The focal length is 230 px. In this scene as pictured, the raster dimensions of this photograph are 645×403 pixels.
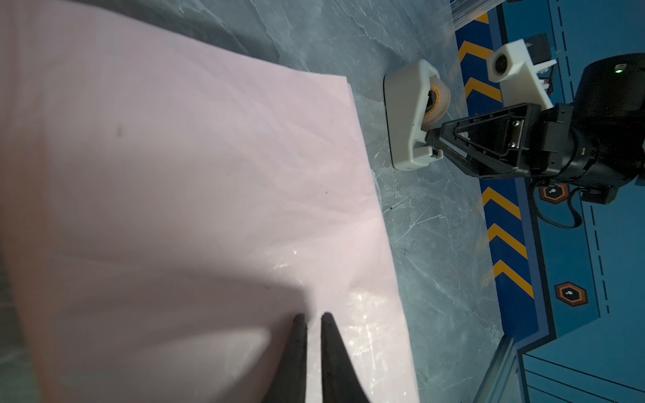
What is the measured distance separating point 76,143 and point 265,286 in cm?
6.8

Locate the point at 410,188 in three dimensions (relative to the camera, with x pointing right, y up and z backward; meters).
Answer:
(0.132, 0.012, -0.310)

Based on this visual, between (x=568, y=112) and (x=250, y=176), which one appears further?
(x=568, y=112)

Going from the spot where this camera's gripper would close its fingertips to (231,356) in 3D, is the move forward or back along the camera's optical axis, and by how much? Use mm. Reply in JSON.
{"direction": "back", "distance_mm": 18}

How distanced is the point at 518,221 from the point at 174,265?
0.663 metres

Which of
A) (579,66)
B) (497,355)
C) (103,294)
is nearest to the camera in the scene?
(103,294)

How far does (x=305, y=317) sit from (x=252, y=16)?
0.210 metres

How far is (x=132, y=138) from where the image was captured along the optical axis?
0.219 feet

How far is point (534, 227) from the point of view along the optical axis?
485mm

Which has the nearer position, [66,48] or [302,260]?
[66,48]

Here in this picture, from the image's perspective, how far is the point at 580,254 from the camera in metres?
0.444

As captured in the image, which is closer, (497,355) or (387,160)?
(387,160)

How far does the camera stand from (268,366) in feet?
0.271

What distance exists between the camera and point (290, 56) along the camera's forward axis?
20.4 cm

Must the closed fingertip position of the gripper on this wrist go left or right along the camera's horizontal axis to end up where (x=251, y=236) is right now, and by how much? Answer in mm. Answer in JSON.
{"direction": "left", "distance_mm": 23}

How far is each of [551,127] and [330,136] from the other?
0.799 feet

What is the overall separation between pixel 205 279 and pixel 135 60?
0.067 meters

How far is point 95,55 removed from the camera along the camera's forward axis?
64mm

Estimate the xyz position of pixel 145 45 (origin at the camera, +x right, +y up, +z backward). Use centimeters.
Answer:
(-5.3, 4.5, -7.1)

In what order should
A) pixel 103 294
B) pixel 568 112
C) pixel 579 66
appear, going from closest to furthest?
pixel 103 294 < pixel 568 112 < pixel 579 66

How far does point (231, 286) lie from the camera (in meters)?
0.079

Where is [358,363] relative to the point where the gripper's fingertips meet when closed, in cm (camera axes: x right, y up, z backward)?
(2.1, -2.2, -1.2)

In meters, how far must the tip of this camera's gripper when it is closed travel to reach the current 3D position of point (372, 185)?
0.077

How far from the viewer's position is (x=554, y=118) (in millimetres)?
217

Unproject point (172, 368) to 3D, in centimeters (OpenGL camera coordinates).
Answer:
(-4.2, -4.7, -6.6)

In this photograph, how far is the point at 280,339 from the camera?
0.087 meters

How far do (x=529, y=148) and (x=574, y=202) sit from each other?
0.357 meters
